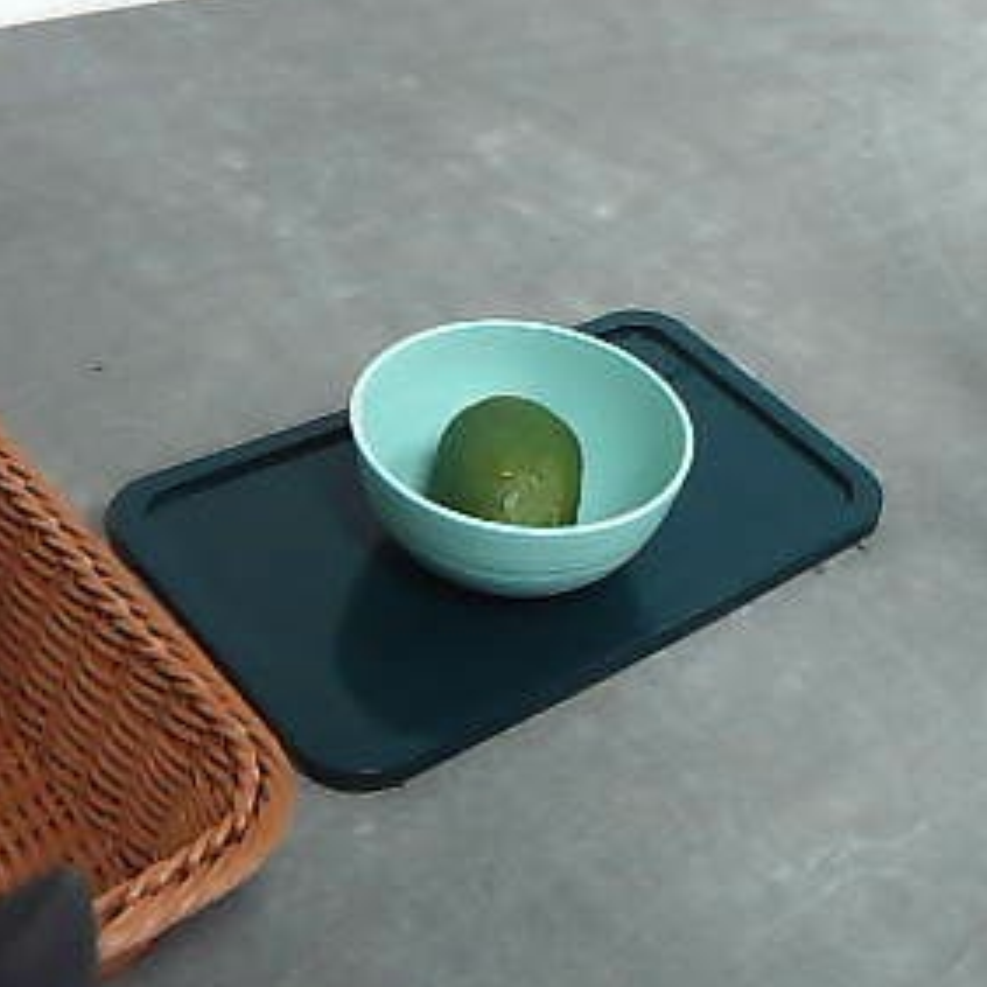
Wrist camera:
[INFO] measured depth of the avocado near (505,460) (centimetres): 56.1
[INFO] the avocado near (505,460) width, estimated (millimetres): 52
